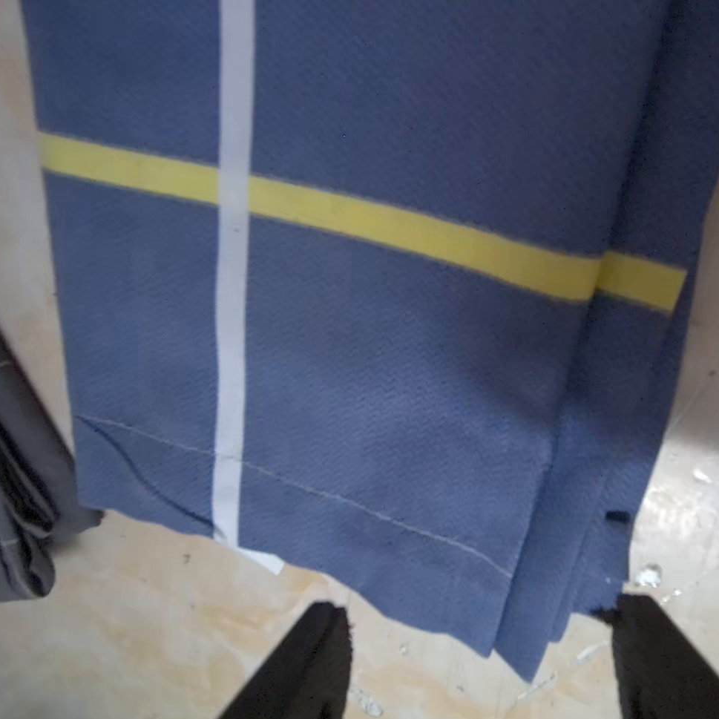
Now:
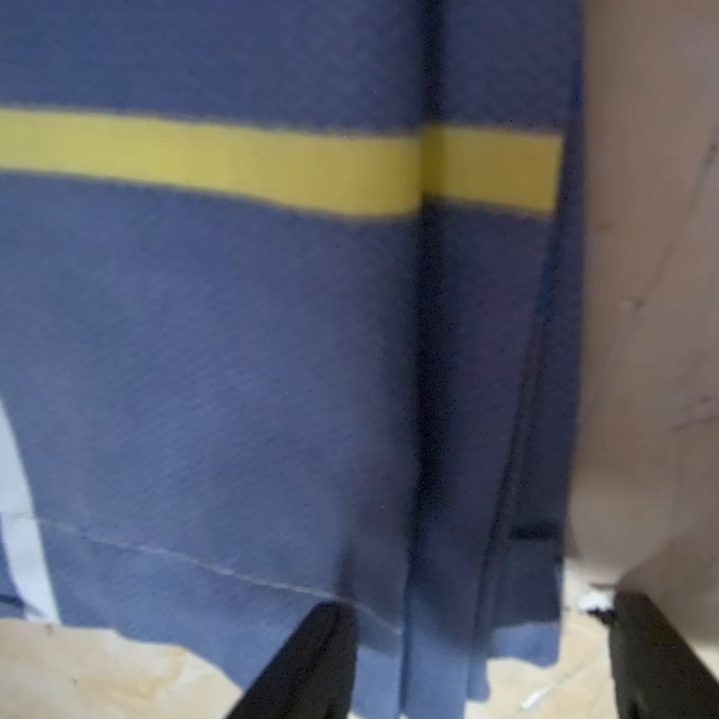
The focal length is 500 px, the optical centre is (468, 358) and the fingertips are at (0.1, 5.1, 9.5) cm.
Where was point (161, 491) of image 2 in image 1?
[349, 453]
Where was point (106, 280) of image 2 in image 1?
[353, 304]
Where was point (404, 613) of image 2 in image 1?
[517, 562]
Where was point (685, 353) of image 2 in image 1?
out of view
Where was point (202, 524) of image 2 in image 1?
[374, 481]
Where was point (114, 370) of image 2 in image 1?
[339, 364]
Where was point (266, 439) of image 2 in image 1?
[437, 425]
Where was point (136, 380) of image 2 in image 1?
[353, 373]
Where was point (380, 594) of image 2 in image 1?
[501, 547]
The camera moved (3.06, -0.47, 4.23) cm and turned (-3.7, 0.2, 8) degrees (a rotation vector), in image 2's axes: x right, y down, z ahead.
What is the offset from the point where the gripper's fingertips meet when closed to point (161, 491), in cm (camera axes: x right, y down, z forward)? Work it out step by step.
In image 1: (349, 453)
Lens distortion: small
With the camera's turn undone = (349, 453) rotated by (3.7, -0.2, -8) degrees = (360, 436)
Shift in x = 360 - 161 = 199 px
Pixels from centre = 360 - 468 = -108 px
Depth = (focal length · move right - pixels from centre · move ahead) / shift = (500 · 3.06 - (-108) · 4.23) / 199 = (1530 - (-456.84)) / 199 = 1986.84 / 199 = 10.0 cm
Right of the camera ≈ -6.2 cm
Down from the camera ≈ 2.5 cm
Offset = (right, down, depth) - fingertips = (-6.2, 2.5, 10.0) - (0.1, 5.1, 9.5) = (-6.3, -2.6, 0.5) cm
Is that point where the fingertips would close? no
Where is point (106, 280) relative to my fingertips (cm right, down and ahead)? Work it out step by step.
In image 1: (353, 304)
Lens distortion: small
With the camera's turn undone = (353, 304) rotated by (3.7, -0.2, -8) degrees = (342, 288)
Shift in x = 342 - 106 = 236 px
Pixels from centre = 342 - 468 = -126 px
Depth = (focal length · move right - pixels from centre · move ahead) / shift = (500 · 3.06 - (-126) · 4.23) / 236 = (1530 - (-532.98)) / 236 = 2062.98 / 236 = 8.7 cm
Right of the camera = (x - centre x) · depth / focal length = (106 - 468) · 8.7 / 500 = -6.3 cm
Down from the camera = (y - centre y) · depth / focal length = (280 - 358) · 8.7 / 500 = -1.4 cm
Offset = (right, down, depth) - fingertips = (-6.3, -1.4, 8.7) - (0.1, 5.1, 9.5) = (-6.4, -6.5, -0.8) cm
Is that point where the fingertips would close? no
